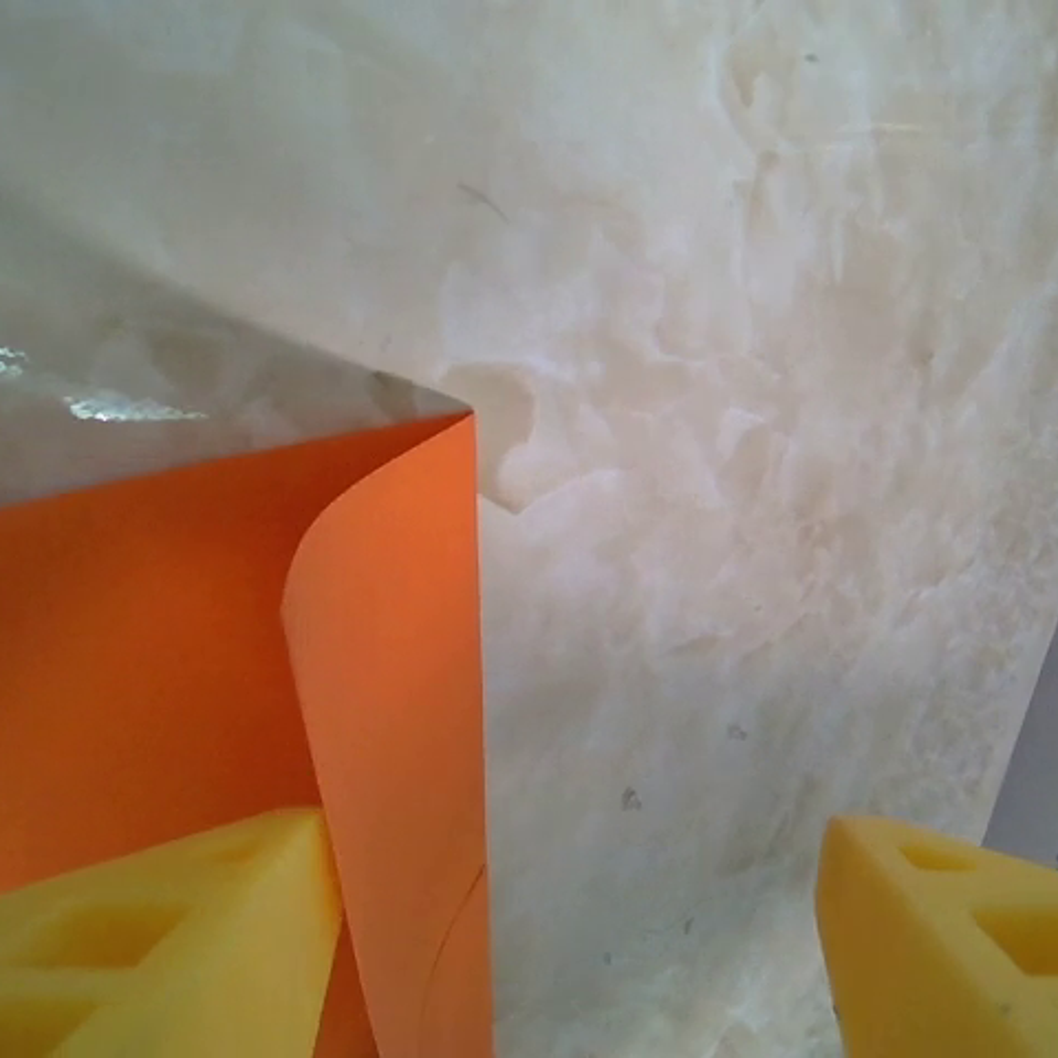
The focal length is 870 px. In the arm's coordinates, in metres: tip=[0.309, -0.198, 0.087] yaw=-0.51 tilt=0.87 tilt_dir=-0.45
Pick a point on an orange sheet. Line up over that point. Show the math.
Orange sheet: pixel (91, 704)
Spot straight below the gripper: (251, 644)
Offset right in the image ≈ -0.023 m
Offset up in the image ≈ -0.002 m
Image right, in the arm's axes = (cos(yaw), sin(yaw)) = (cos(-0.51), sin(-0.51)) = (0.873, -0.488)
Image up, in the arm's axes = (-sin(yaw), cos(yaw)) = (0.488, 0.873)
Move = offset right × image right + offset up × image up = -0.023 × (0.873, -0.488) + (-0.002) × (0.488, 0.873) = (-0.021, 0.009) m
Target = tip + move = (0.309, -0.198) + (-0.021, 0.009) = (0.288, -0.189) m
Length of the move = √((-0.021)² + 0.009²) = 0.023 m
Lined up before the move (within 0.02 m)? 0.023 ≥ 0.02, so no
